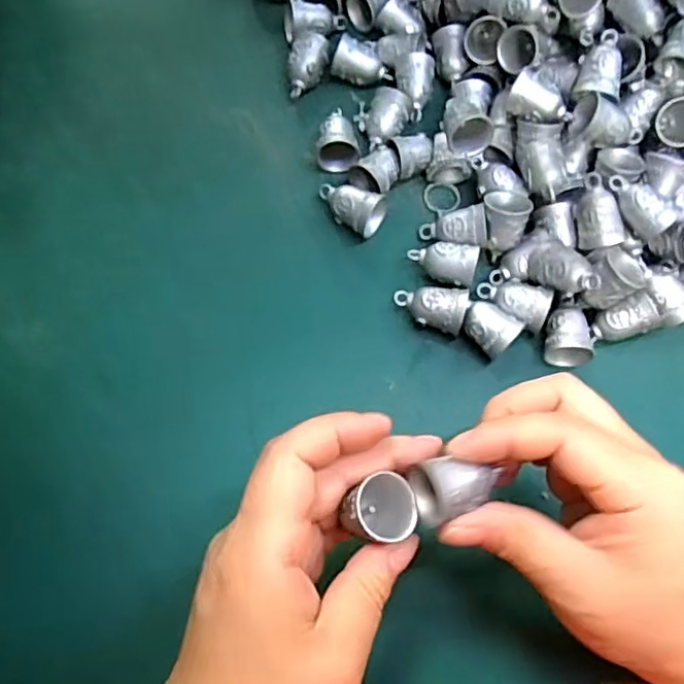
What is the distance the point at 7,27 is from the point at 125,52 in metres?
0.07

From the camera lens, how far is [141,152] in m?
0.36

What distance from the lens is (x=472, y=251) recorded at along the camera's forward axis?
1.081 ft

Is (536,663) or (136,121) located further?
(136,121)

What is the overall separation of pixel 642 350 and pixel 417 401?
0.13m

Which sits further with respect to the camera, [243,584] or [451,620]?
[451,620]

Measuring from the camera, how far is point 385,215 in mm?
357

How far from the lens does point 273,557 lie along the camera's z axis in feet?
0.65

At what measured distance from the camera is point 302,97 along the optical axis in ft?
1.25

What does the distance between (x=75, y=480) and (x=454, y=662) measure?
203 mm

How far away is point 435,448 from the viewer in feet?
0.80

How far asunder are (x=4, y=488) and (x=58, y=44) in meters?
0.27

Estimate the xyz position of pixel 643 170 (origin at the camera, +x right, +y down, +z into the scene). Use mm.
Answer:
(162, -92, 337)

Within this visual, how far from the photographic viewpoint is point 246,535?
0.20 meters

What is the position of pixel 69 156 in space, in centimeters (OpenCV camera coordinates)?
(-15.8, -10.8, 36.2)

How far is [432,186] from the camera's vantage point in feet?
1.20

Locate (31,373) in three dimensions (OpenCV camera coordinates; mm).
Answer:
(-160, 16, 323)

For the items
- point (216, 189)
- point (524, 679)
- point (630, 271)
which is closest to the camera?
point (524, 679)

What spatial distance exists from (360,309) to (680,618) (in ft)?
0.66

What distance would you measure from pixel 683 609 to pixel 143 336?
0.888ft

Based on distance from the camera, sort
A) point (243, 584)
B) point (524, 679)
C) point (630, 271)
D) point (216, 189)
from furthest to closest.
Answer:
point (216, 189) > point (630, 271) > point (524, 679) > point (243, 584)

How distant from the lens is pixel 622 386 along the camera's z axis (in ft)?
1.11

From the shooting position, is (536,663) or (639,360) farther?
(639,360)
